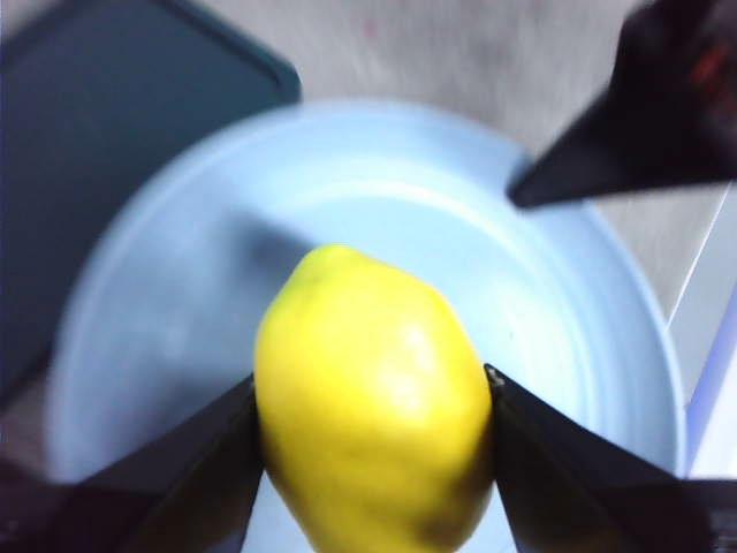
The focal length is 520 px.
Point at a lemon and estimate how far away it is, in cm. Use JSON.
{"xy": [370, 398], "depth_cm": 9.6}
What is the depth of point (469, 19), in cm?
36.5
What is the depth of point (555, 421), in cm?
9.9
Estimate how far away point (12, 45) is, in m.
0.31
